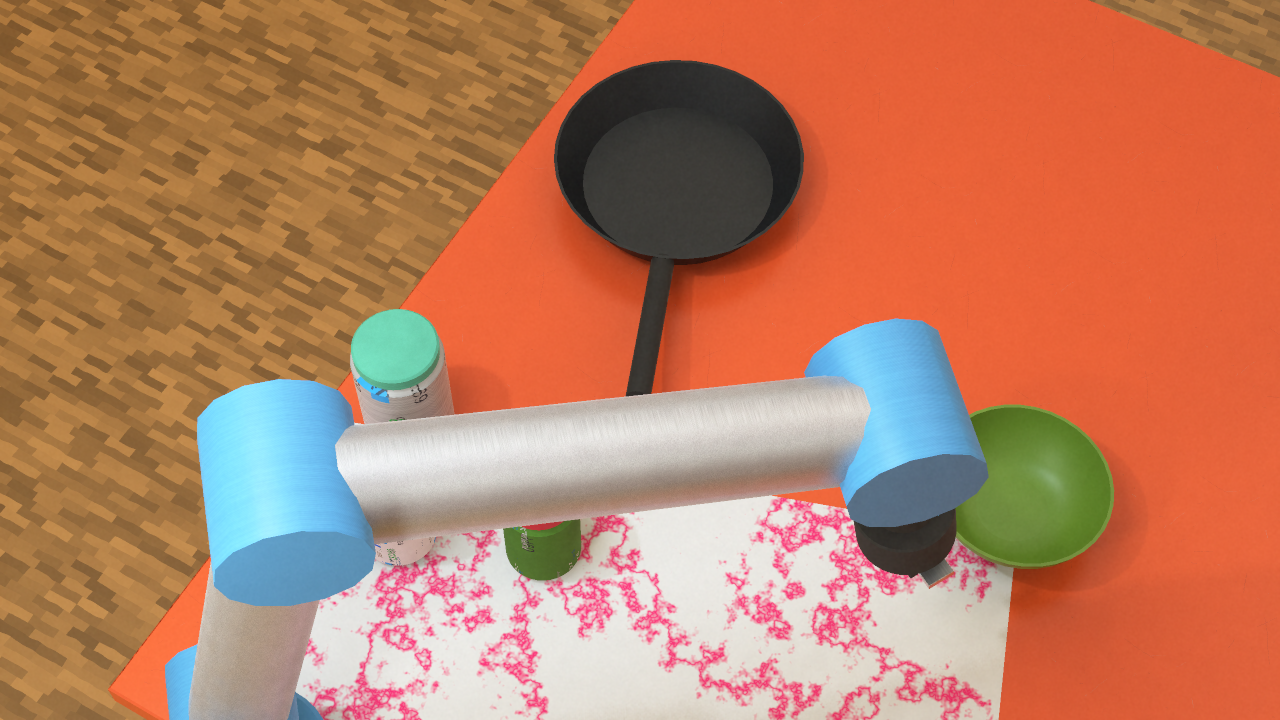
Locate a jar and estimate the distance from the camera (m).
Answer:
(400, 368), 1.556 m

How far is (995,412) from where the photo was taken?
5.366ft

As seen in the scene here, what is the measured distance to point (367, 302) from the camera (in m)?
2.860

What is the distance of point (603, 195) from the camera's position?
1.811 meters

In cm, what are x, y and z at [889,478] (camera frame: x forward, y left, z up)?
(119.3, -16.0, -7.6)

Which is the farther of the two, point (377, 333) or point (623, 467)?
point (377, 333)

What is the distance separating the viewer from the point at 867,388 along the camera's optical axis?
1.212m

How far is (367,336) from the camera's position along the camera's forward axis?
1.572 m

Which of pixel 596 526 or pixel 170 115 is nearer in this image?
pixel 596 526

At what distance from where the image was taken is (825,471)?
1.203 metres

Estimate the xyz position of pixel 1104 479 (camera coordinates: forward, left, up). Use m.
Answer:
(1.604, -0.400, -0.103)

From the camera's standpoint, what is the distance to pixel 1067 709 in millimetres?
1542

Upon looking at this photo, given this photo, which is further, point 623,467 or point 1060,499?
point 1060,499

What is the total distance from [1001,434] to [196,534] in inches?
54.88

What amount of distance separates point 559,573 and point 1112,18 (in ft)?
2.794

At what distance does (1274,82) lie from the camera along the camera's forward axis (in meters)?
1.895

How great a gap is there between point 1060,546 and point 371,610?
1.946ft

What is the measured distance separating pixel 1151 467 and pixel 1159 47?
0.497 meters
